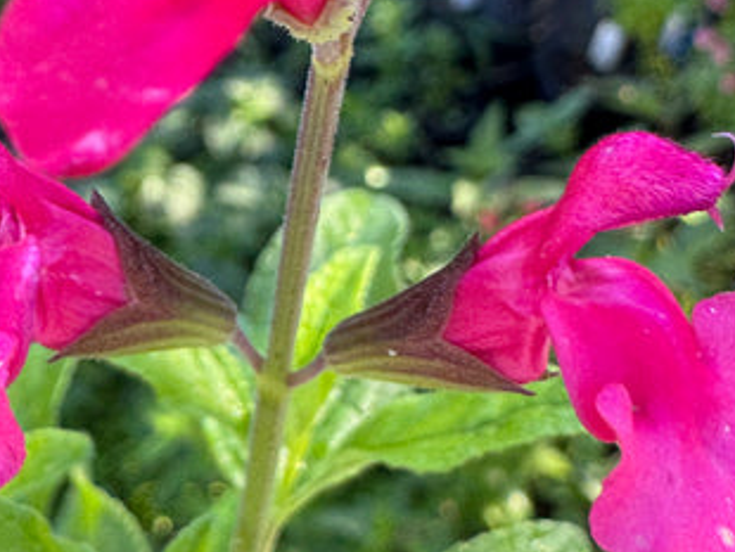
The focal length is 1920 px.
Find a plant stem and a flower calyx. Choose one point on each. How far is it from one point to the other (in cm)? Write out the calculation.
Plant stem: pixel (316, 138), depth ≈ 14.3 cm
Flower calyx: pixel (416, 337), depth ≈ 14.6 cm
Difference across the image ≈ 1.7 cm
Depth difference = 14.6 − 14.3 = 0.3 cm
Distance = √(difference across the image² + depth difference²) = √(1.7² + 0.3²) = 1.7 cm
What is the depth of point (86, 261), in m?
0.14
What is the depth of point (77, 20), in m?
0.11
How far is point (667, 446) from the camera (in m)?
0.13
